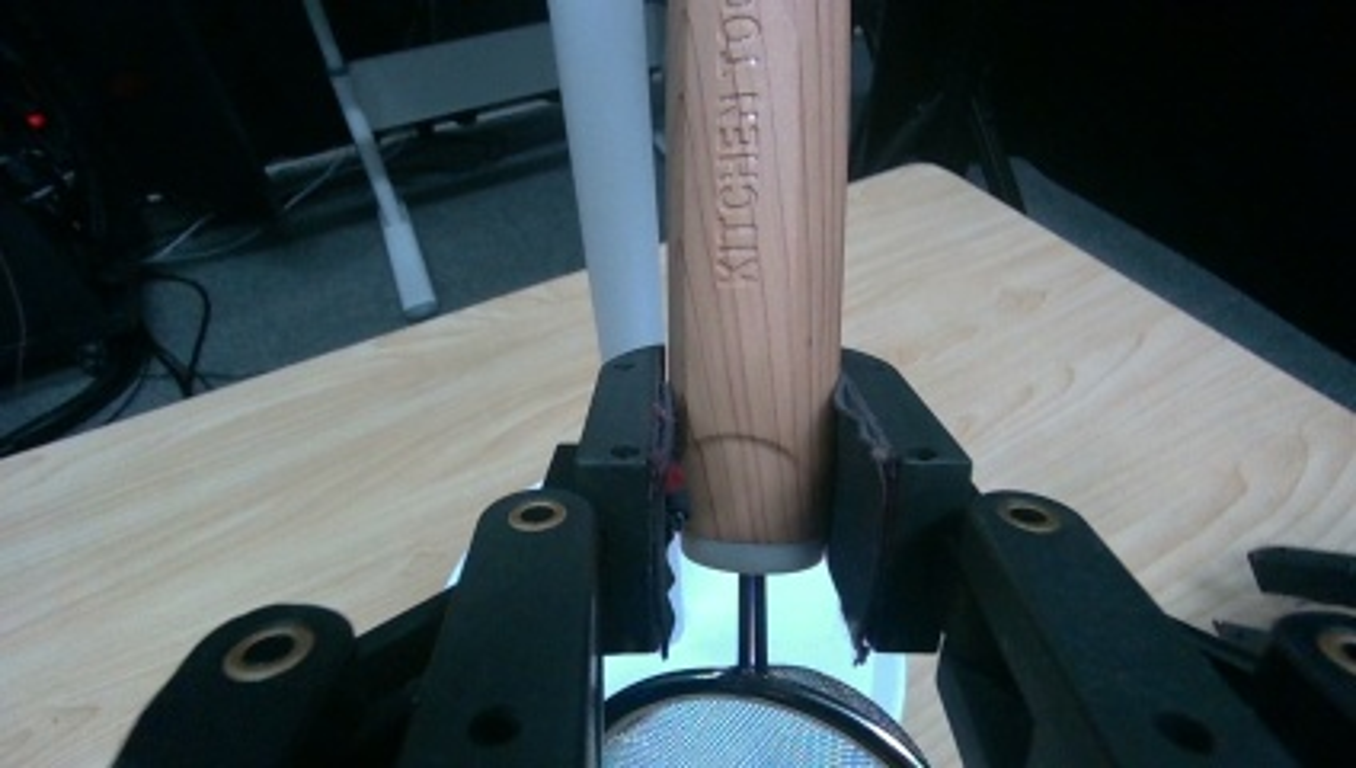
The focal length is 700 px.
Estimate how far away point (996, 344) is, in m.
0.44
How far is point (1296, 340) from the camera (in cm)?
121.6
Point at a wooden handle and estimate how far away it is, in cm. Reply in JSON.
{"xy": [756, 49], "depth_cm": 8.7}
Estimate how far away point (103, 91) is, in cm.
153.1
